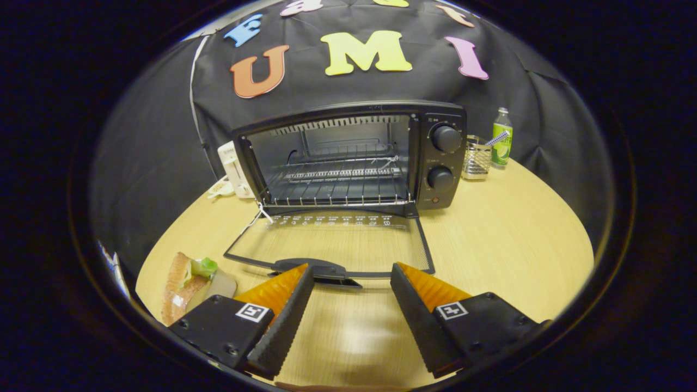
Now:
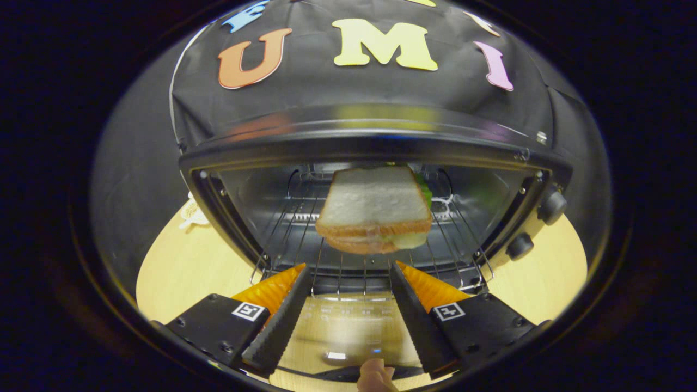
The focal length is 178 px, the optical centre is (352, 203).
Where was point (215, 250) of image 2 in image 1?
[235, 207]
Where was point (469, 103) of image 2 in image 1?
[445, 95]
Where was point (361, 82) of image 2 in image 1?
[348, 87]
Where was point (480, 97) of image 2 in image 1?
[455, 89]
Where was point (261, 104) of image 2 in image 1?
[272, 110]
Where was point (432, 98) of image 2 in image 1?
[408, 95]
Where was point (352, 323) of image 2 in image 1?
[310, 240]
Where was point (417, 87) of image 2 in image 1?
[395, 86]
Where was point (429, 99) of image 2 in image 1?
[406, 95]
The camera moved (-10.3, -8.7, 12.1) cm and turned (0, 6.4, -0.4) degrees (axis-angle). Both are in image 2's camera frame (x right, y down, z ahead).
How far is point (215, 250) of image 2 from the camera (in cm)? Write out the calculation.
In image 1: (235, 207)
Lens distortion: too large to triangulate
Depth: about 24.1 cm
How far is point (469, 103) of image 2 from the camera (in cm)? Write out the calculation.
In image 1: (445, 95)
Lens distortion: too large to triangulate
Depth: about 43.8 cm
